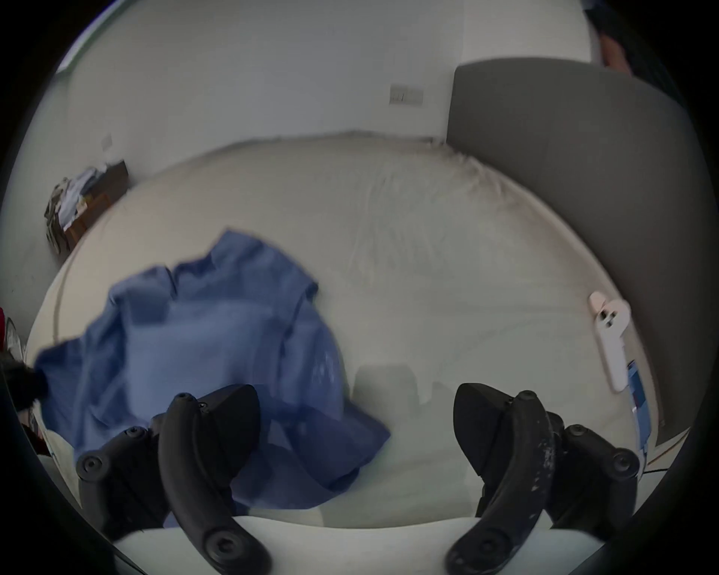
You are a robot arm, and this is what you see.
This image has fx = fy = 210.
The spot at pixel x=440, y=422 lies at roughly 13.2 cm from the camera.
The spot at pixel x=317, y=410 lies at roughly 15.0 cm from the camera.
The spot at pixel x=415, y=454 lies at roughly 11.6 cm from the camera.
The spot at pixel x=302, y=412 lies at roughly 15.0 cm from the camera.
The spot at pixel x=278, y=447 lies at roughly 12.5 cm from the camera.
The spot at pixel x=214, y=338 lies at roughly 17.6 cm from the camera.
